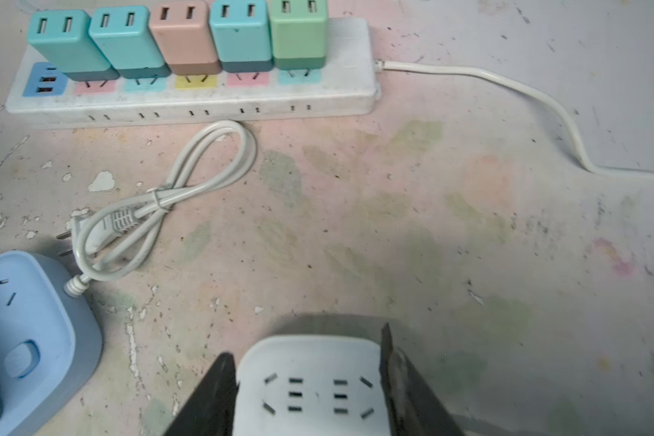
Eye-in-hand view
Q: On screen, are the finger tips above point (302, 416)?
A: yes
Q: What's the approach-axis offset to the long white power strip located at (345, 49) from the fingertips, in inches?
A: 8.8 inches
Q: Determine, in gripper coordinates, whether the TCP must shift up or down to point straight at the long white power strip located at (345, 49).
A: up
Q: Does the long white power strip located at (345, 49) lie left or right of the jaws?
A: right
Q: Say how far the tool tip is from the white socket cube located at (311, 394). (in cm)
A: 10.1 centimetres
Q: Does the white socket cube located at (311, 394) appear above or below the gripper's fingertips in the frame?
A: below
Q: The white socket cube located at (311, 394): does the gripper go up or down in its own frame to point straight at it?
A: down
